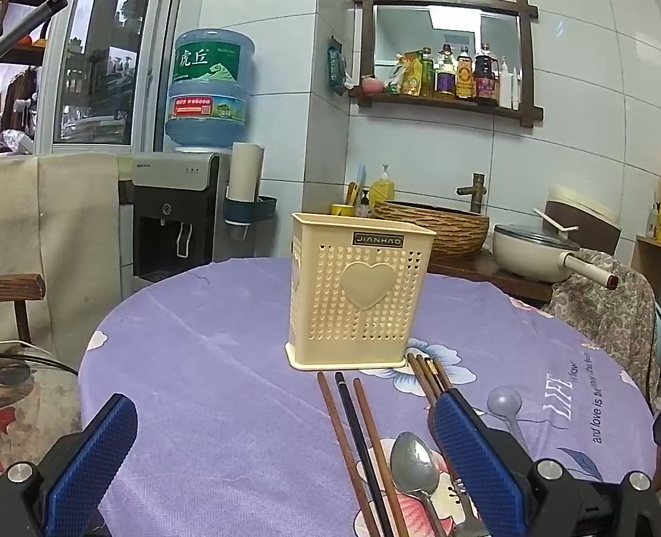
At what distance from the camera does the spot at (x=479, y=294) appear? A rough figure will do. 713 mm
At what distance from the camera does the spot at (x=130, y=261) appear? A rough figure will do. 1121 mm
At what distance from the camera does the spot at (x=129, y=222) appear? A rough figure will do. 1086 mm
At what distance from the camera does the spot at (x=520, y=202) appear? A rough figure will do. 1306 mm
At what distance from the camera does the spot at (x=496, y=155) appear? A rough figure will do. 1306 mm
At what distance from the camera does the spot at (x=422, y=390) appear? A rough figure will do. 361 mm
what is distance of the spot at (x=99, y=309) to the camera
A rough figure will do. 1015 mm
